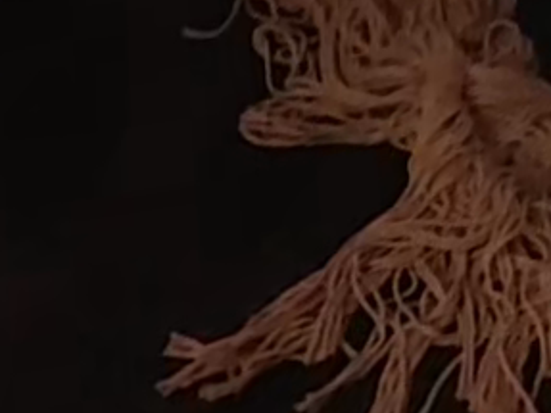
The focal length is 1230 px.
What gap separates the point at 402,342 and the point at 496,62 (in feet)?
0.530

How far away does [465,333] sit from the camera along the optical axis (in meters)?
0.447

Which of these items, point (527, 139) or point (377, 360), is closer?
point (377, 360)

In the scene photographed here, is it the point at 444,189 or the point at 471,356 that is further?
the point at 444,189

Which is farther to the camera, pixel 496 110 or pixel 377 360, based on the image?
pixel 496 110

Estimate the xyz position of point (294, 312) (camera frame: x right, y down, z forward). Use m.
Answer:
(0.007, 0.038, 0.449)

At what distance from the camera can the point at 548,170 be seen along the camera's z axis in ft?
1.703

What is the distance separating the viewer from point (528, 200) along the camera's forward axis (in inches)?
19.38

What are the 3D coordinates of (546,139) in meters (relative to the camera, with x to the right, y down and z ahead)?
(0.118, -0.029, 0.532)

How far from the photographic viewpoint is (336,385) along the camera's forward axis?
0.432 metres

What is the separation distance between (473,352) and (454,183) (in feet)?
0.280

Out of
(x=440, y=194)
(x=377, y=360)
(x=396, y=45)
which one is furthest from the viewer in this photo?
(x=396, y=45)

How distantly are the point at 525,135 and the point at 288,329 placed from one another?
0.514 ft

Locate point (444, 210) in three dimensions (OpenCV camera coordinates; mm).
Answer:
(68, 2, 491)

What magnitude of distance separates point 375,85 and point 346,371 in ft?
0.533

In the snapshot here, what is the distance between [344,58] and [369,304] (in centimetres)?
15.6

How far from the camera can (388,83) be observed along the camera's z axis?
0.548 m

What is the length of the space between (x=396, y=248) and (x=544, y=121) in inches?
4.39

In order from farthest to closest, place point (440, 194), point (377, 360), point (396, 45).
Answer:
point (396, 45) → point (440, 194) → point (377, 360)

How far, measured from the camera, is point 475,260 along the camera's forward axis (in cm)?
47.4

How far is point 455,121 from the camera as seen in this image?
0.520 meters

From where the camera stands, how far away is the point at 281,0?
0.622 metres

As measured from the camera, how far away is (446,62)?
0.541 m
